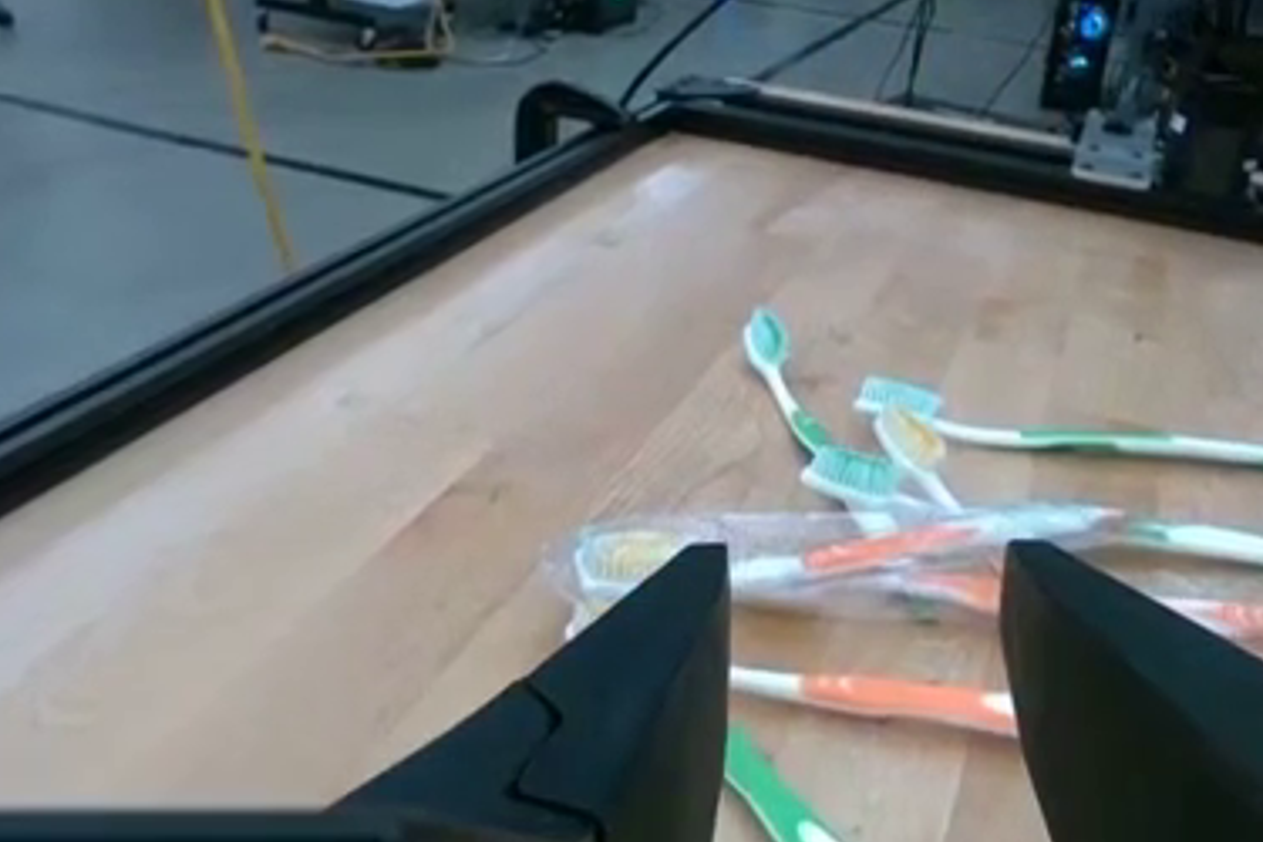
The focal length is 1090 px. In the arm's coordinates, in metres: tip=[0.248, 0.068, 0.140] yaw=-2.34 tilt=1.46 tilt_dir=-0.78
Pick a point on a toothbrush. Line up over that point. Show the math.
Toothbrush: pixel (880, 392)
Spot straight below the gripper: below the image
Gap right in the image ≈ 0.045 m
Gap up in the image ≈ 0.298 m
Image right, in the arm's axes = (cos(yaw), sin(yaw)) = (cos(-2.34), sin(-2.34)) = (-0.696, -0.718)
Image up, in the arm's axes = (-sin(yaw), cos(yaw)) = (0.718, -0.696)
Move = gap right × image right + gap up × image up = 0.045 × (-0.696, -0.718) + 0.298 × (0.718, -0.696) = (0.183, -0.240) m
Target = tip + move = (0.248, 0.068) + (0.183, -0.240) = (0.431, -0.172) m
Distance to move = √(0.183² + (-0.240)²) = 0.302 m
Lined up already (within 0.02 m)? 0.302 ≥ 0.02, so no
